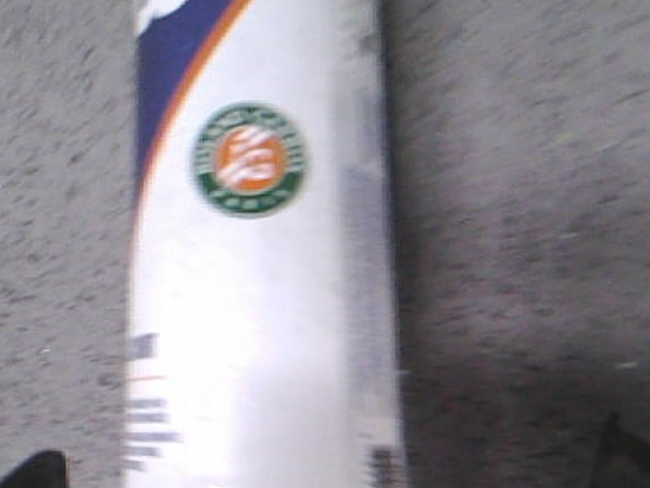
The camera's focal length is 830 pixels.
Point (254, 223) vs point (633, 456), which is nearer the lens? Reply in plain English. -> Of point (254, 223) and point (633, 456), the one in front from the camera's view is point (633, 456).
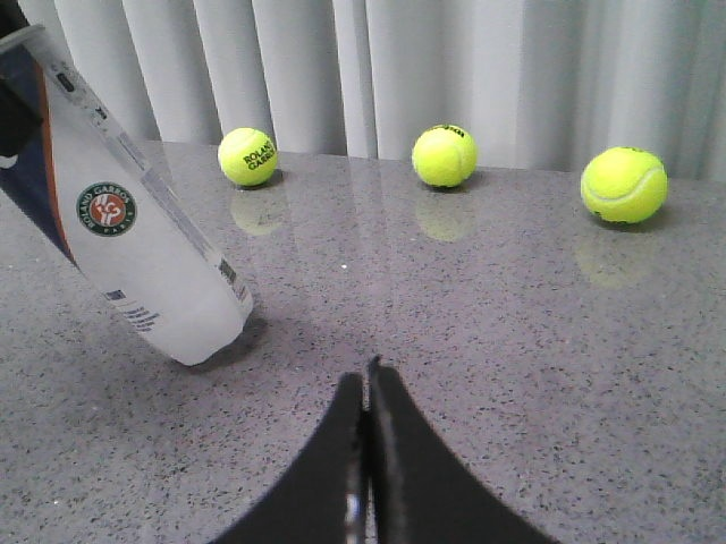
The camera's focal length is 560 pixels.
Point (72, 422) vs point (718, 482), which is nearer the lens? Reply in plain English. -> Of point (72, 422) and point (718, 482), the one in front from the camera's view is point (718, 482).
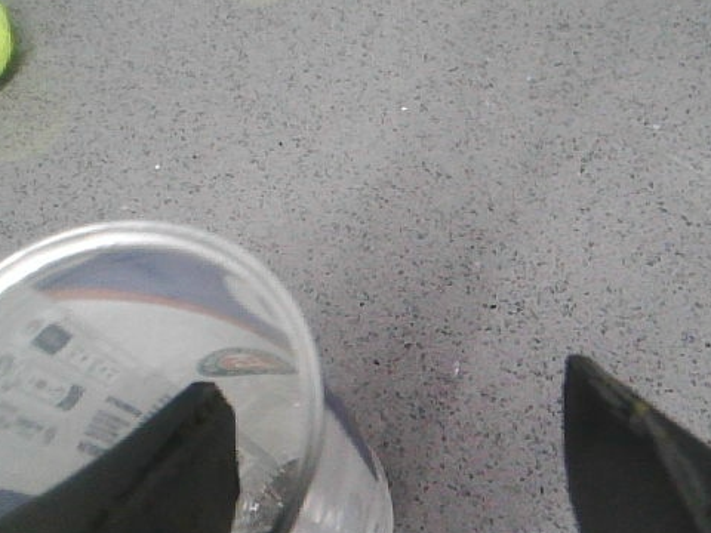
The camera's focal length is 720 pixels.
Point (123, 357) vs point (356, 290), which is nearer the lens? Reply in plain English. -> Of point (123, 357) and point (356, 290), the one in front from the camera's view is point (123, 357).
